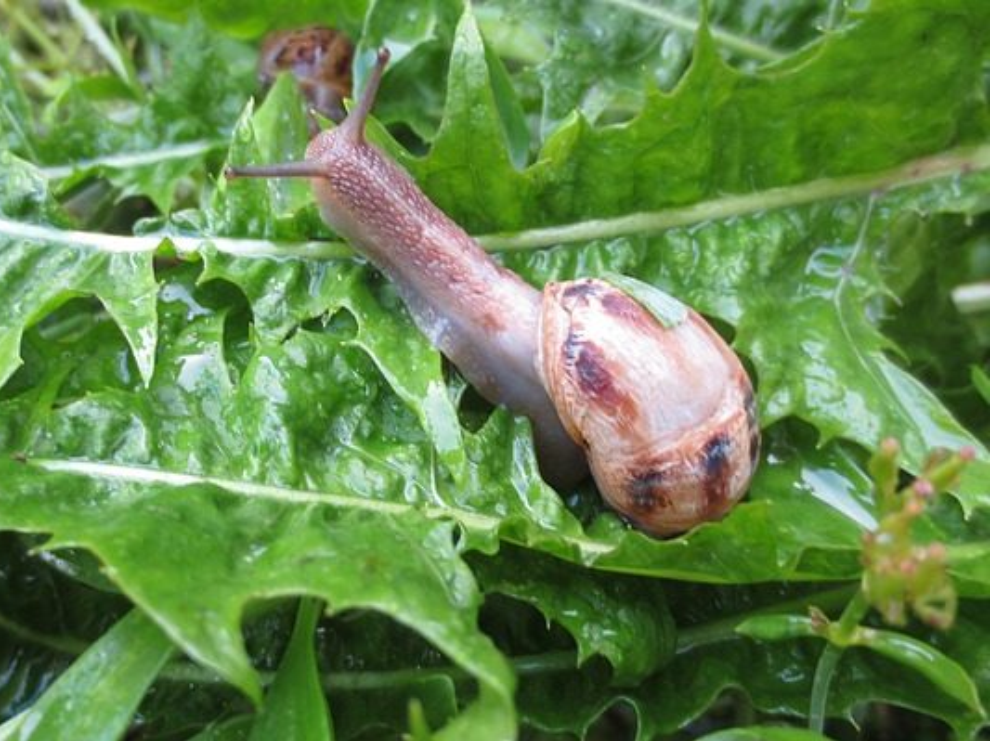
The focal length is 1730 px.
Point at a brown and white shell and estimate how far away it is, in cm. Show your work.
Location: (649, 405)
Edge pixels: (558, 285), (727, 509)
Apparent span = √((727 − 558)² + (509 − 285)²) = 281 px
Real span ≈ 3.1 cm
Depth = focal length × real span / apparent span = 1730 × 3.1 / 281 = 19.1 cm
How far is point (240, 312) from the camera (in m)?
0.21
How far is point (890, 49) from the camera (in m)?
0.20
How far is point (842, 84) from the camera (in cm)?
20.7
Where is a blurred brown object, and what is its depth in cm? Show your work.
Location: (311, 65)
Edge pixels: (266, 36), (350, 91)
Apparent span = √((350 − 266)² + (91 − 36)²) = 100 px
Real span ≈ 1.4 cm
Depth = focal length × real span / apparent span = 1730 × 1.4 / 100 = 24.2 cm
